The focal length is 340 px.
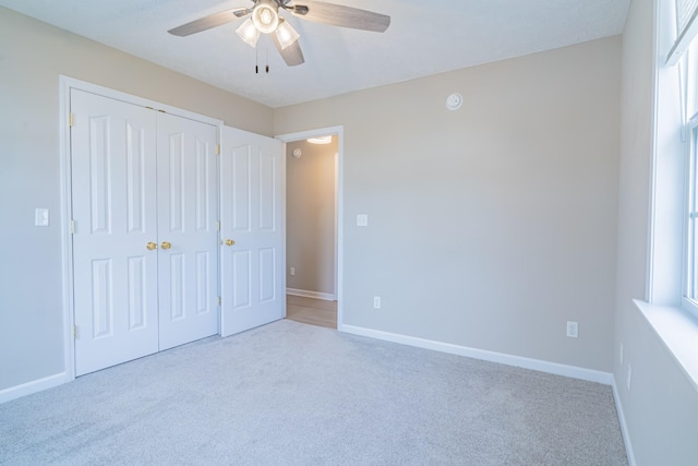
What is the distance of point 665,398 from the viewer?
1.10 meters

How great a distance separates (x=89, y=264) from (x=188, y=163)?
1.18 m

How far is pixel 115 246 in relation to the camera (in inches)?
106

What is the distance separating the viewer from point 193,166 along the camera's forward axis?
3.25 metres

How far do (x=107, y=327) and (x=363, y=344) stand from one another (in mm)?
2148

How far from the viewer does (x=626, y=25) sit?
2.21 meters

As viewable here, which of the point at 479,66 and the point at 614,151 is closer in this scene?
the point at 614,151

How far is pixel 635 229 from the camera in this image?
179 cm

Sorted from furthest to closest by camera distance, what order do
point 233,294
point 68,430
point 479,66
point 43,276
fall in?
1. point 233,294
2. point 479,66
3. point 43,276
4. point 68,430

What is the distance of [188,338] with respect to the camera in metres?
3.25

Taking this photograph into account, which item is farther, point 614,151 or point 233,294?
point 233,294

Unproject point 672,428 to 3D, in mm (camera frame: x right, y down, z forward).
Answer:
(964, 582, 1021)

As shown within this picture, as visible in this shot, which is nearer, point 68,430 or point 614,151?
point 68,430

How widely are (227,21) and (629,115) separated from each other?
2375 millimetres

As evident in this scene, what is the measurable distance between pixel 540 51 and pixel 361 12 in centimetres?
173

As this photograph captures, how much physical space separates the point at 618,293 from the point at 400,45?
2322mm

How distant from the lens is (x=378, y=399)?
224cm

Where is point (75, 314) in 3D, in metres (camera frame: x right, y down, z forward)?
(-2.00, 0.60, 2.50)

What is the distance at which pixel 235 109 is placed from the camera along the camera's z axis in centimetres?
367

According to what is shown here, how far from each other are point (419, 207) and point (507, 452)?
78.9 inches

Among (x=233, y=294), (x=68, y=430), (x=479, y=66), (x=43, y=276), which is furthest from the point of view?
(x=233, y=294)

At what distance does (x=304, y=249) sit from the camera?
18.2 ft

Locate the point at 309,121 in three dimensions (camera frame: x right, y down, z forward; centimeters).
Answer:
(-45, -126, 386)
